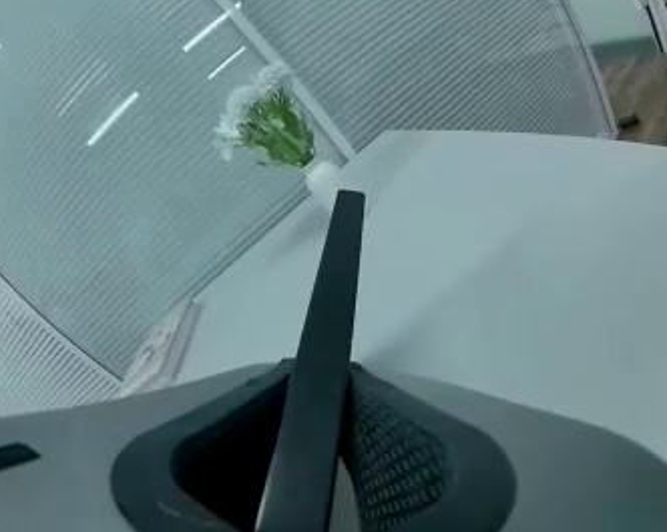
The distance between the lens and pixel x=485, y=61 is 31.3 in.
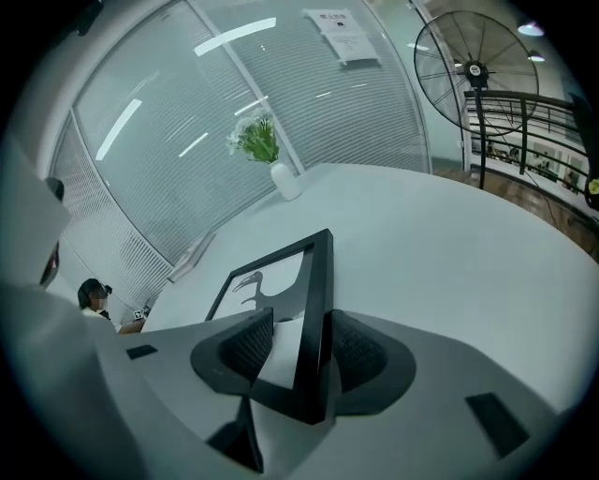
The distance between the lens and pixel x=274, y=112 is 22.3 in.
